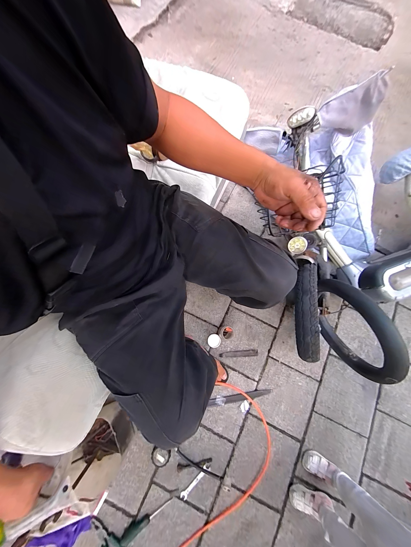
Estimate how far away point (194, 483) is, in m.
0.717
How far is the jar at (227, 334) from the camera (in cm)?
81.2
